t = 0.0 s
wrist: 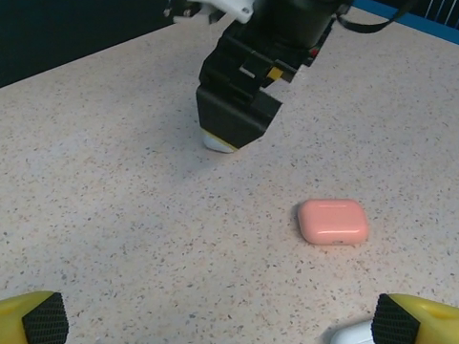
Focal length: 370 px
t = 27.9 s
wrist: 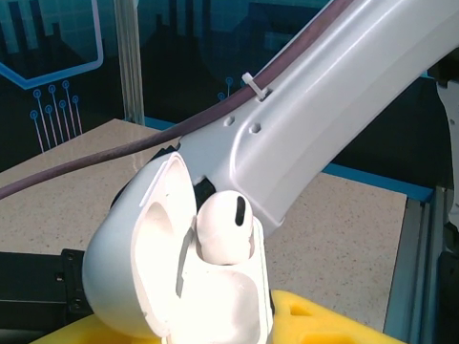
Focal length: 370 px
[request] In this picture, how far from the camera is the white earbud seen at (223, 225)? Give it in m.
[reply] ~0.089 m.
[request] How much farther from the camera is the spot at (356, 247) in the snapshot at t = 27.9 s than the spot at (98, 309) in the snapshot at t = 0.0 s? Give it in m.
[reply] 0.266 m.
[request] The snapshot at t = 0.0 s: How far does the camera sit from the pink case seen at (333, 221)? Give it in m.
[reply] ~0.329 m.
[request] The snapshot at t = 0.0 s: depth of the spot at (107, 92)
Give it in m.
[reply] ~0.511 m.
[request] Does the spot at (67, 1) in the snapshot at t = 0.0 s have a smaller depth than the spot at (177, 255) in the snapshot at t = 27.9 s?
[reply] No.
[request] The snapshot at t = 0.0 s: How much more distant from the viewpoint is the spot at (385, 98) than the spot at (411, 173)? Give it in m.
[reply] ~0.096 m.
